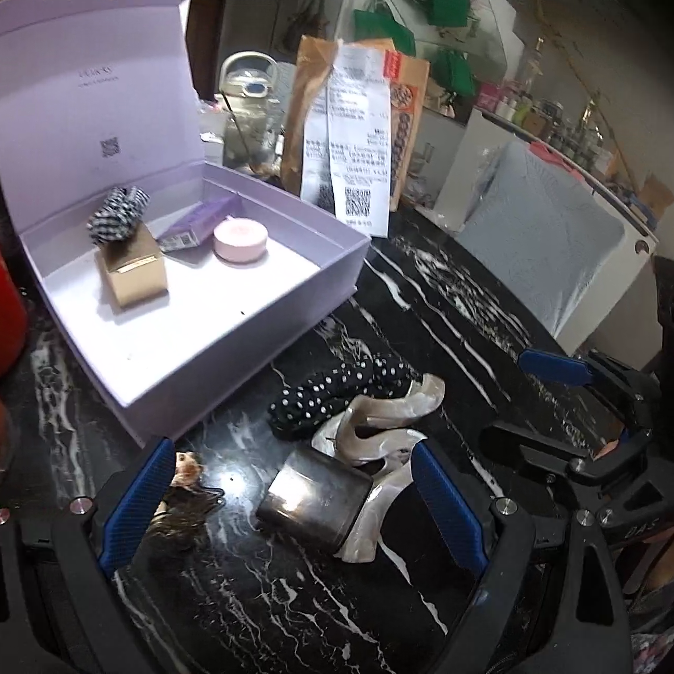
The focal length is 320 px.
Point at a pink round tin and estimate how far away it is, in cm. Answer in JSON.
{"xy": [240, 242], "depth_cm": 26.6}
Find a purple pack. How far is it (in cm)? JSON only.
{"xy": [199, 224], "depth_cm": 25.5}
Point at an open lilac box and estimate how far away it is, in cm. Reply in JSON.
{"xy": [270, 311], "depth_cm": 18.0}
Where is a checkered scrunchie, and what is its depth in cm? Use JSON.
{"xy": [119, 214], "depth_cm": 19.5}
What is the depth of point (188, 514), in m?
0.134
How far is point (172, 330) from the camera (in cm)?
22.0
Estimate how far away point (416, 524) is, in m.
0.162
